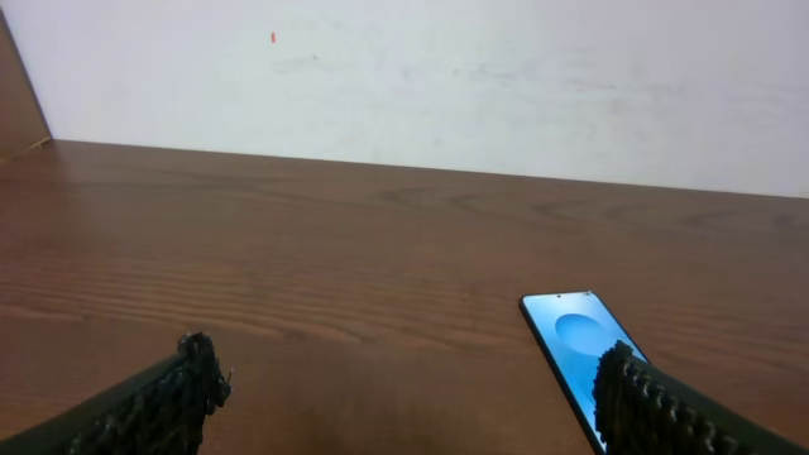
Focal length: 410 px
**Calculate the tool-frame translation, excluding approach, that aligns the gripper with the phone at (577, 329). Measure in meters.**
Right by 0.138 meters, then down by 0.148 meters.

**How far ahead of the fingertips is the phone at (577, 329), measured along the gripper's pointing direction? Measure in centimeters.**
Approximately 19.2 centimeters.

